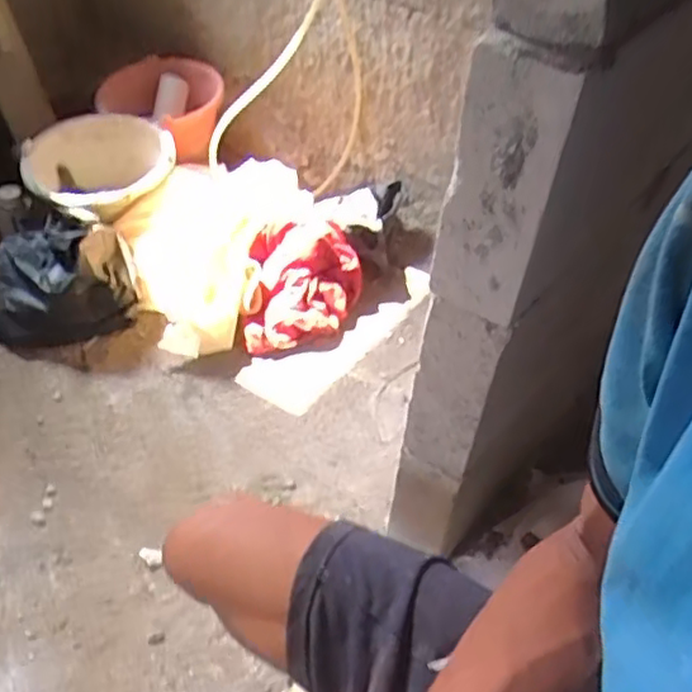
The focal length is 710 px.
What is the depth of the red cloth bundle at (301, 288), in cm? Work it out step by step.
Edge pixels: (288, 222), (288, 351)
Real size: about 20.6 cm
Size in pixels = 351 - 222 = 129 px
Distance = focal length * real size / size in pixels = 710 * 20.6 / 129 = 113.4 cm
